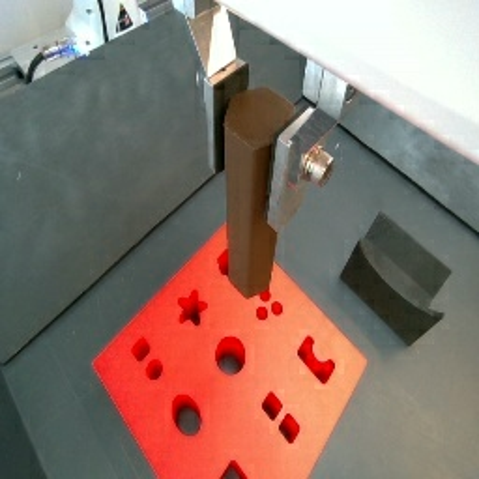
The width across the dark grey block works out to 14.8 cm.
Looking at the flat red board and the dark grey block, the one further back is the dark grey block.
